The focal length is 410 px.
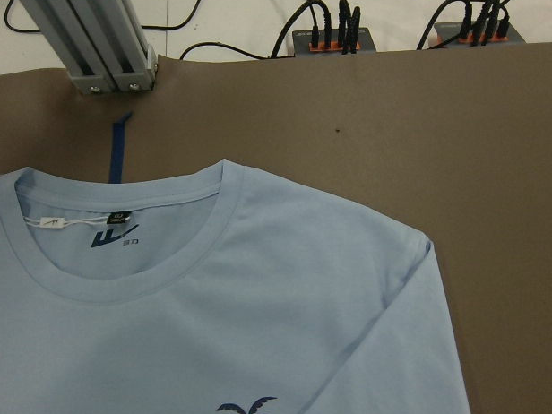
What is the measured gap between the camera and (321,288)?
30.7cm

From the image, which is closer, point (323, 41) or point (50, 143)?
point (50, 143)

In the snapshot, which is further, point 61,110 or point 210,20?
point 210,20

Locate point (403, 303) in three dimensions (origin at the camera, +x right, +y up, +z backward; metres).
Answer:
(0.093, -0.071, -0.302)

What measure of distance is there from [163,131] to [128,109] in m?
0.038

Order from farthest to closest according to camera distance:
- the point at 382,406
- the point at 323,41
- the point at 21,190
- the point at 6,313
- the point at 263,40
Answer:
the point at 263,40, the point at 323,41, the point at 21,190, the point at 6,313, the point at 382,406

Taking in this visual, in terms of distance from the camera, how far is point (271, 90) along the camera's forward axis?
36.8cm

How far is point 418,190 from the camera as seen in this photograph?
334 mm

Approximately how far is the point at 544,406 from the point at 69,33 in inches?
16.80

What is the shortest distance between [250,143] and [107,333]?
0.182 metres

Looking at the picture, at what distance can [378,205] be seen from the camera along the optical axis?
330 millimetres

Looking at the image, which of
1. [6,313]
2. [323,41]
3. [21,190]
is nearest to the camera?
[6,313]

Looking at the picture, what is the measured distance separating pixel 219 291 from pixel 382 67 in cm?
24.5

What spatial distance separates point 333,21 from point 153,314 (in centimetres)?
41.9

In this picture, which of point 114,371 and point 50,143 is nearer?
point 114,371

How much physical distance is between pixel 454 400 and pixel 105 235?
0.280 m

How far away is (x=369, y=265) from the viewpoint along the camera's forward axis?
1.025 ft

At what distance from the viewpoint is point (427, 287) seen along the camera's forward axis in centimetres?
30.6

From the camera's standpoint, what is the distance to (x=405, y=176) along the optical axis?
338 mm

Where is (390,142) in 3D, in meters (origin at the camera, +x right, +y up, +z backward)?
(0.097, 0.055, -0.350)

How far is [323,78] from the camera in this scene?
37.3 centimetres

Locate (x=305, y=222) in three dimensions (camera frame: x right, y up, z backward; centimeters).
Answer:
(2.3, -1.2, -32.5)

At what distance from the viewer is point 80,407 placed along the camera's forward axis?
0.916 feet
